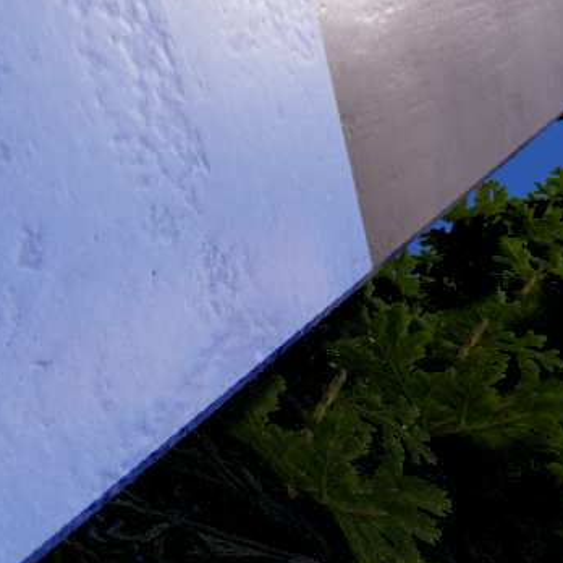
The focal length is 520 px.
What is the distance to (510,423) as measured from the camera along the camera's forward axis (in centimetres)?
310

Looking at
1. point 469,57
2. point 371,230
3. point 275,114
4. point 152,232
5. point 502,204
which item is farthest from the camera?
point 502,204

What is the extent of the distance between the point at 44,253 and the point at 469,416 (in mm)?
3044

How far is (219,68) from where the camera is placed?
99cm

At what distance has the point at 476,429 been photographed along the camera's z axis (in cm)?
323

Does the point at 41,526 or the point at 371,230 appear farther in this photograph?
the point at 371,230

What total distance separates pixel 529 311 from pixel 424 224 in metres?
3.23

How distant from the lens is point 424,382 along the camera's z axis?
3262 mm

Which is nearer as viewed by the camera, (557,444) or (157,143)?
(157,143)

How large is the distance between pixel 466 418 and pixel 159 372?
9.27 feet

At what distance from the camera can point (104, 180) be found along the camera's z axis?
2.56ft

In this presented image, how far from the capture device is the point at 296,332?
1134 millimetres

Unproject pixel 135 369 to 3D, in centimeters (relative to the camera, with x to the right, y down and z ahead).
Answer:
(-24, 14, 80)

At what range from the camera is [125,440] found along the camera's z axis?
77 cm

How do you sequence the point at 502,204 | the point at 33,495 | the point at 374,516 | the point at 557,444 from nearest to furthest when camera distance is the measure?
the point at 33,495
the point at 374,516
the point at 557,444
the point at 502,204

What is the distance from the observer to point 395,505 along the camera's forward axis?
204 centimetres

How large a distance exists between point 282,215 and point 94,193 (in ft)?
1.44

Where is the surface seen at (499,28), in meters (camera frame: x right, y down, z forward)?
(0.70, -0.82, 2.07)

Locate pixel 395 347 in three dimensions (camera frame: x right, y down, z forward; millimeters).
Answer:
(670, 424, 3271)

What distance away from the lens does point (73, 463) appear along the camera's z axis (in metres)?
0.69

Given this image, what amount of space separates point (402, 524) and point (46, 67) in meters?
1.97

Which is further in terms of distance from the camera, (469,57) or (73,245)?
(469,57)

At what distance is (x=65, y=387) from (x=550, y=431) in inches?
116
